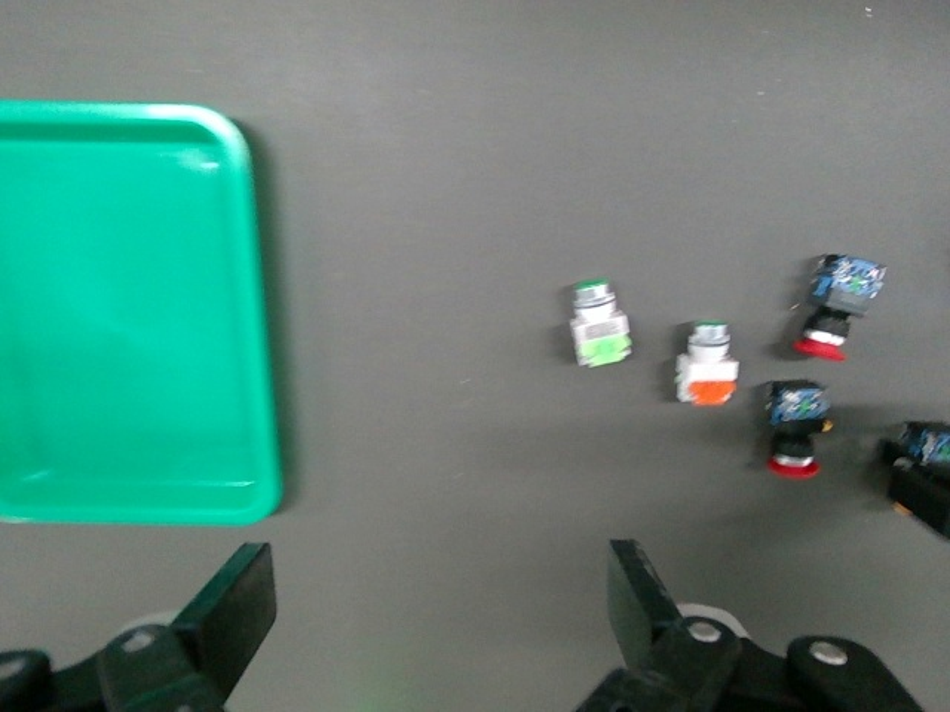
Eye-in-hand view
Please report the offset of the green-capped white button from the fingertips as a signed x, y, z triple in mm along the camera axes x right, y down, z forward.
(99, -88, 270)

